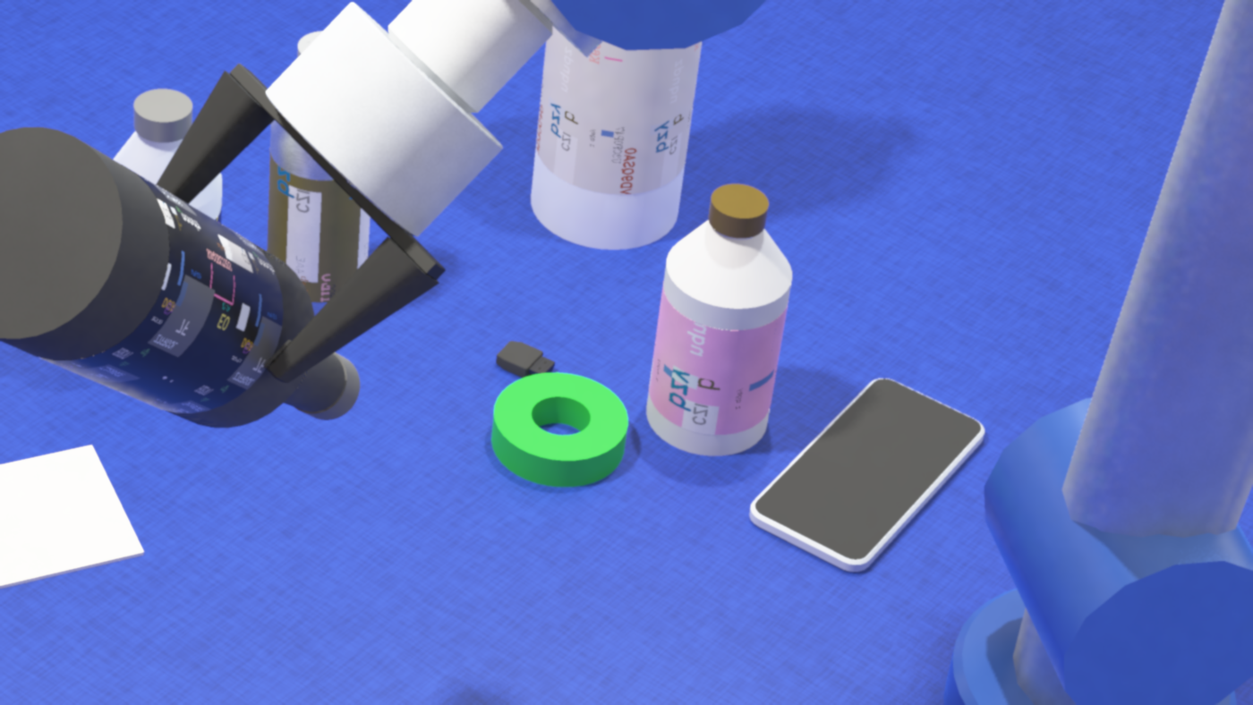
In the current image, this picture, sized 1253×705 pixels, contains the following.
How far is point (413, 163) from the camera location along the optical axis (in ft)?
3.729

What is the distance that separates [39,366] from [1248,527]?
0.657 metres

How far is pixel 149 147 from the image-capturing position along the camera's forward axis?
1.532 metres

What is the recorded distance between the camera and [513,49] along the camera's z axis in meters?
1.152

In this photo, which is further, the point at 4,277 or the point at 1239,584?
the point at 1239,584

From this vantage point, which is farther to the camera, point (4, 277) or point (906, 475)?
point (906, 475)

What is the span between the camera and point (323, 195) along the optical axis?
1.595 metres

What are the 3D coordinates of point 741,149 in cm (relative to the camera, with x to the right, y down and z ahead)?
(7.1, -12.5, 182.3)

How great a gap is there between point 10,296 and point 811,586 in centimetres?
60.1

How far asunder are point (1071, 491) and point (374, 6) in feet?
2.349

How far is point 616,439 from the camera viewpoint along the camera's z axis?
5.152 feet

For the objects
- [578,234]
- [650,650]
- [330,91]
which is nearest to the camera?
[330,91]

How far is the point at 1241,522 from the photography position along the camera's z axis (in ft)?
5.244

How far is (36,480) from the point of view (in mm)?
1525

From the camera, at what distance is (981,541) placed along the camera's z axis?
156.5 cm

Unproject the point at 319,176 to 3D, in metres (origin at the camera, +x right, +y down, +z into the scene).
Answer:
(-0.164, -0.094, 1.587)

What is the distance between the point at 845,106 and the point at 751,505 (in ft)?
1.307
